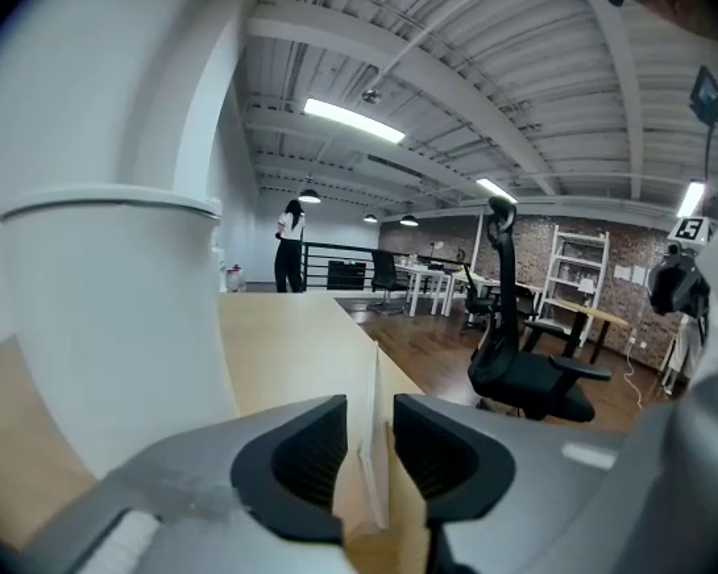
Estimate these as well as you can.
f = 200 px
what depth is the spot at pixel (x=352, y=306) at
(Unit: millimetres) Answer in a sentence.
Along the camera's viewing axis, the spot at pixel (x=352, y=306) is 3237 mm out.

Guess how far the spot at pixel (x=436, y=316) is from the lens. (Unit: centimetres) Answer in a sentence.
The estimated depth of the spot at pixel (x=436, y=316) from the camera is 309.3 cm.

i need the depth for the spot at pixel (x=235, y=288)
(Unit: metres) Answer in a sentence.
Measured from the camera, the spot at pixel (x=235, y=288) is 2.468 m away.

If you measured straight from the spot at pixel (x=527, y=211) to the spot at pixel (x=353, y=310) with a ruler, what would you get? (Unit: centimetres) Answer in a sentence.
The direct distance between the spot at pixel (x=527, y=211) and the spot at pixel (x=353, y=310) works out to 404.6 cm.

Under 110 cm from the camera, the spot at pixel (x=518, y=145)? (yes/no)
No

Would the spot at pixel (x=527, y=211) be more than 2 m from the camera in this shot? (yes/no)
Yes

